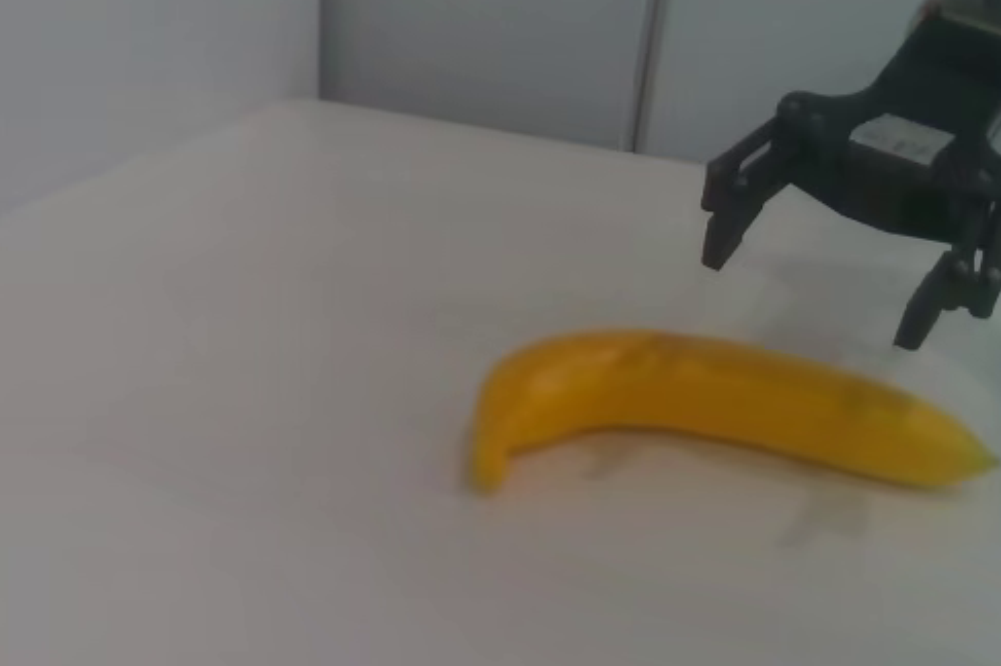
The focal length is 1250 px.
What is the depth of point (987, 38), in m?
0.491
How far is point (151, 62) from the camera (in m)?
0.732
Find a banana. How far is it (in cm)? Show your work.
Pixel: (730, 403)
Edge pixels: (473, 410), (937, 408)
Span in pixels = sqrt((937 - 473)**2 + (410 - 408)**2) = 464 px
Real span ~ 16.9 cm
Distance from the camera = focal length * real span / span in pixels = 1250 * 16.9 / 464 = 45.5 cm
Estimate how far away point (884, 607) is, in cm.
39.0
